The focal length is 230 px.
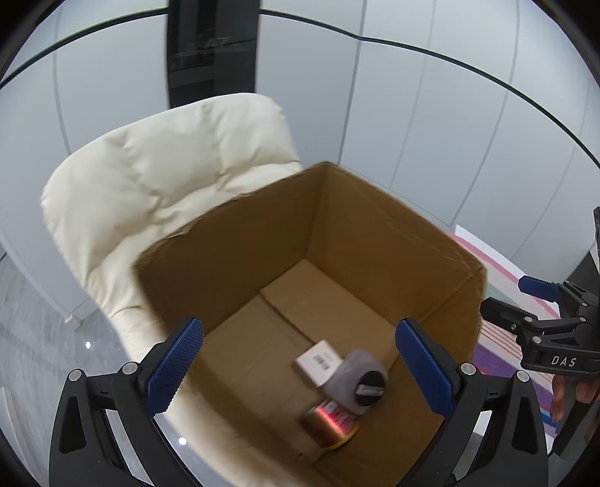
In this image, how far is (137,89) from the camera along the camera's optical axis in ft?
1.450

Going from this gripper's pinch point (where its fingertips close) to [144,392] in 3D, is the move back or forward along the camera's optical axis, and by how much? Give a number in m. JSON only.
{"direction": "back", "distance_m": 0.077}

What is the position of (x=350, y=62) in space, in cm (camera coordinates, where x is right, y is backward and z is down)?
(30.9, -99.2, -113.2)

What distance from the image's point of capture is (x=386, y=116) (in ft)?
3.698

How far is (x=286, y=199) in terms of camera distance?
29.8cm

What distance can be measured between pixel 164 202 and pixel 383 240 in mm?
366

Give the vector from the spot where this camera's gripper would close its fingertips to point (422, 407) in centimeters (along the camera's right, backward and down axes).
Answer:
(11.2, -1.9, 10.4)

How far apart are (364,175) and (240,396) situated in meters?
1.509

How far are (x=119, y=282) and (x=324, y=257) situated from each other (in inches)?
13.97

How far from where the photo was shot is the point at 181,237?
0.196 metres

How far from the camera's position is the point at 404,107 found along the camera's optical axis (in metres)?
1.014

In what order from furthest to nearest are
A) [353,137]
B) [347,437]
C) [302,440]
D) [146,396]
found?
[353,137] → [302,440] → [347,437] → [146,396]

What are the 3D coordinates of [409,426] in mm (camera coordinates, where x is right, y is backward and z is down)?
(99, -144, 154)

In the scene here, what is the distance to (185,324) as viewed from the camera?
0.093 m

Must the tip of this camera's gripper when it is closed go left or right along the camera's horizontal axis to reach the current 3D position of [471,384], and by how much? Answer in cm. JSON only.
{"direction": "right", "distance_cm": 5.9}

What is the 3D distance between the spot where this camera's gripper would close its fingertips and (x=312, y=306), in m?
0.273

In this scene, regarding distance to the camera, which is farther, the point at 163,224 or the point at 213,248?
the point at 163,224

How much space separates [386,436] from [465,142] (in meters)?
1.317

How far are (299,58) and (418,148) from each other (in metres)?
0.815

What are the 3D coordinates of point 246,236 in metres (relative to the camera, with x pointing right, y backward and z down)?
(-0.064, -0.279, -0.021)

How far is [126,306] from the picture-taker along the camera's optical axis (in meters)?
0.254

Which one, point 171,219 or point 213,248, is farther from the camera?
point 171,219

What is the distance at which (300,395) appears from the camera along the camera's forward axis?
294mm

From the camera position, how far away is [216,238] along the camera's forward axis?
23.9cm

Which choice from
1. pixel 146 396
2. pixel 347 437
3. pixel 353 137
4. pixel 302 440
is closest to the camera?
pixel 146 396

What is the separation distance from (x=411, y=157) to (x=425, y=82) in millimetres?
482
